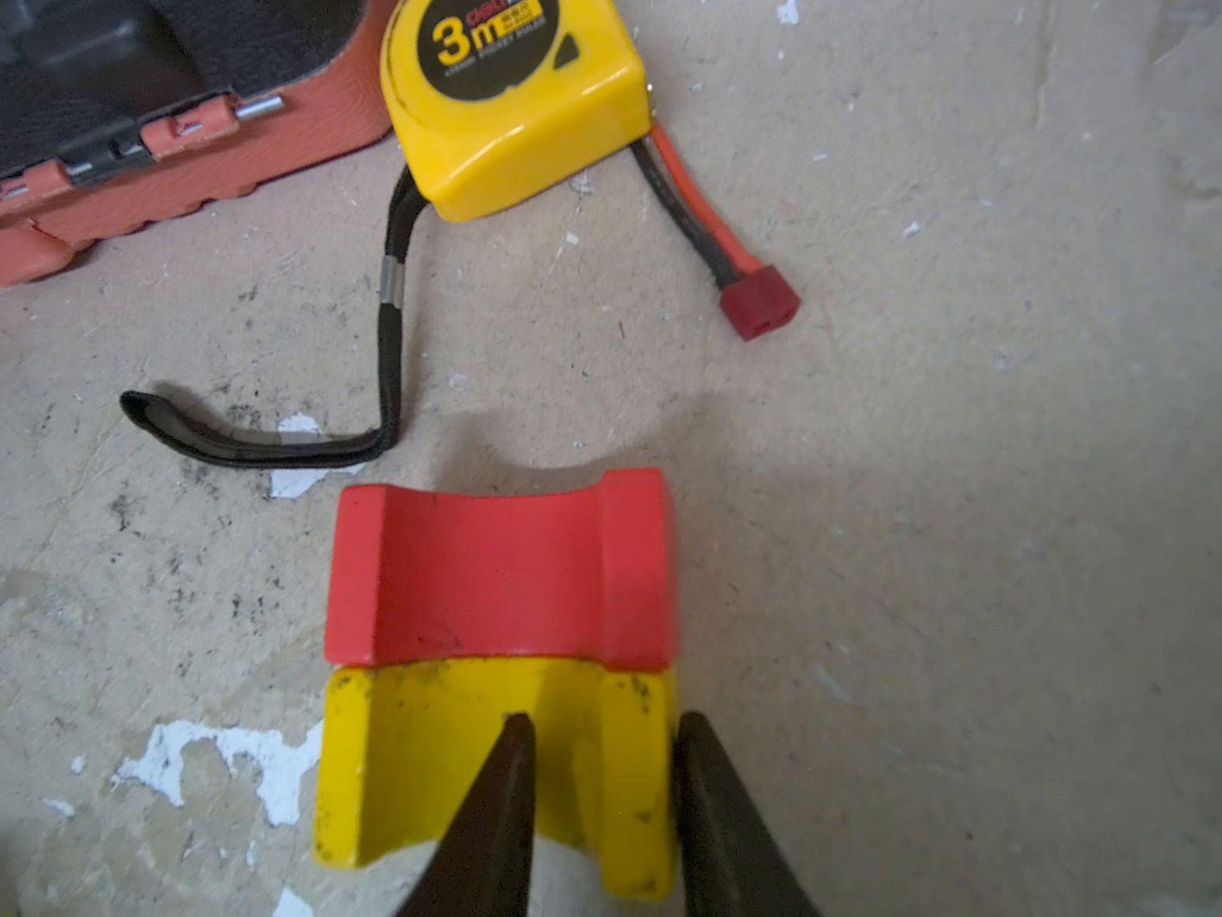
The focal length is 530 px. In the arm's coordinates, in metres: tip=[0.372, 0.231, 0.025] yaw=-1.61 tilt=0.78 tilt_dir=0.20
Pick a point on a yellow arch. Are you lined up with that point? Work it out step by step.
Yellow arch: at (422, 758)
Where the gripper would land, going straight down: (597, 745)
Offset right in the image ≈ -0.032 m
Offset up in the image ≈ -0.003 m
Image right, in the arm's axes = (cos(yaw), sin(yaw)) = (cos(-1.61), sin(-1.61)) = (-0.039, -0.999)
Image up, in the arm's axes = (-sin(yaw), cos(yaw)) = (0.999, -0.039)
Move = offset right × image right + offset up × image up = -0.032 × (-0.039, -0.999) + (-0.003) × (0.999, -0.039) = (-0.002, 0.032) m
Target = tip + move = (0.372, 0.231) + (-0.002, 0.032) = (0.370, 0.263) m
Length of the move = √((-0.002)² + 0.032²) = 0.032 m
Lined up (within 0.02 m)? 0.032 ≥ 0.02, so no
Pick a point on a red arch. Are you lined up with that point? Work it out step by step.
Red arch: at (504, 578)
Where the gripper would land, going straight down: (597, 745)
Offset right in the image ≈ -0.017 m
Offset up in the image ≈ 0.026 m
Image right, in the arm's axes = (cos(yaw), sin(yaw)) = (cos(-1.61), sin(-1.61)) = (-0.039, -0.999)
Image up, in the arm's axes = (-sin(yaw), cos(yaw)) = (0.999, -0.039)
Move = offset right × image right + offset up × image up = -0.017 × (-0.039, -0.999) + 0.026 × (0.999, -0.039) = (0.027, 0.016) m
Target = tip + move = (0.372, 0.231) + (0.027, 0.016) = (0.399, 0.247) m
Length of the move = √(0.027² + 0.016²) = 0.031 m
Lined up (within 0.02 m)? 0.031 ≥ 0.02, so no
